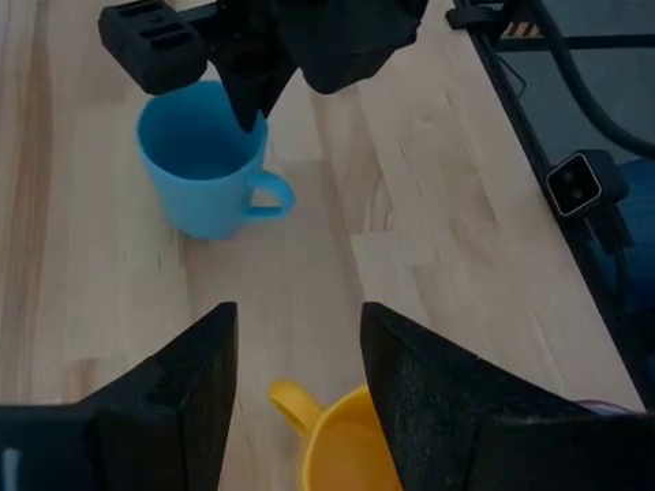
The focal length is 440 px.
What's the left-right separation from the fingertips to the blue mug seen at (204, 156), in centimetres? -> Left: 6.1 cm.
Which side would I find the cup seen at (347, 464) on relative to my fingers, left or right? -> Right.
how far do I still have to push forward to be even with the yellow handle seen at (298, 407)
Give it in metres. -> About 0.100 m.
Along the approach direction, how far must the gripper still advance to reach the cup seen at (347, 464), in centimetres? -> About 13.4 cm.
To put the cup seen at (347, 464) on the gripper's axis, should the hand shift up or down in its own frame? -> Down.
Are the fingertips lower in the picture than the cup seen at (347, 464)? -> No.
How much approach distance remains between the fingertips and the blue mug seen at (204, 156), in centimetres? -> About 25.7 cm.
